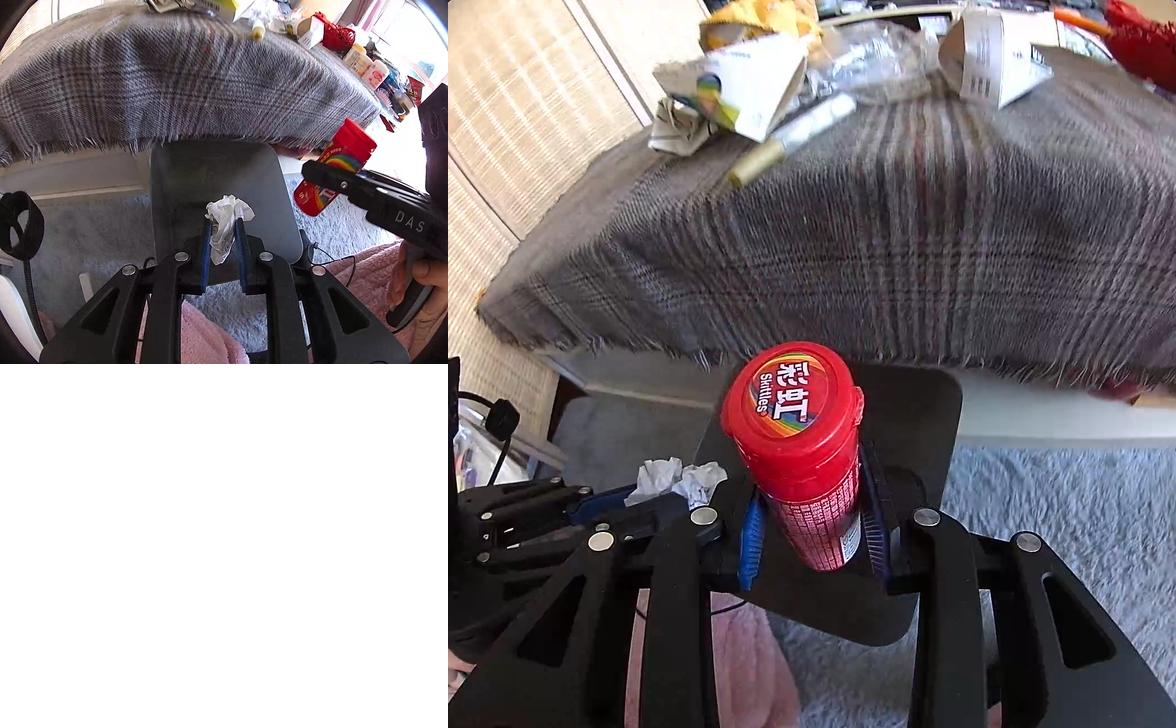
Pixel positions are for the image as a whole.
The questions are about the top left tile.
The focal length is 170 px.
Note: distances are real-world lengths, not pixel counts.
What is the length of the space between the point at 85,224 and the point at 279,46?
0.51 metres

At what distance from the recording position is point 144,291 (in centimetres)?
6.2

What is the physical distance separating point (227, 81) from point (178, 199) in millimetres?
142

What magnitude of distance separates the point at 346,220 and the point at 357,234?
102mm

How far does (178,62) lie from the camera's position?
0.386 ft

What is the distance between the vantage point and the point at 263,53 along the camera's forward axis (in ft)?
0.42

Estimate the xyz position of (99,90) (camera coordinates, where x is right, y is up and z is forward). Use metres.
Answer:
(-0.115, 0.083, 0.112)

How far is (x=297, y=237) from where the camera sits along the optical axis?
219 millimetres

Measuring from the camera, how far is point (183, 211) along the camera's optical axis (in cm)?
19.4

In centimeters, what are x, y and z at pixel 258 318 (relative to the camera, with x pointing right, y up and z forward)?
(9.1, -36.3, 34.2)

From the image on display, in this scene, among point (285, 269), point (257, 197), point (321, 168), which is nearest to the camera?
point (285, 269)

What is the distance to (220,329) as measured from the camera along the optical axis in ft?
0.89

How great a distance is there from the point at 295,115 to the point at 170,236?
23.1cm

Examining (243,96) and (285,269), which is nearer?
(285,269)

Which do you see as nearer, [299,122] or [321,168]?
[321,168]

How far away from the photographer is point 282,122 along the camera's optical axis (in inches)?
9.21

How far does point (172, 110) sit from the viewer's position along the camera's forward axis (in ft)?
0.56
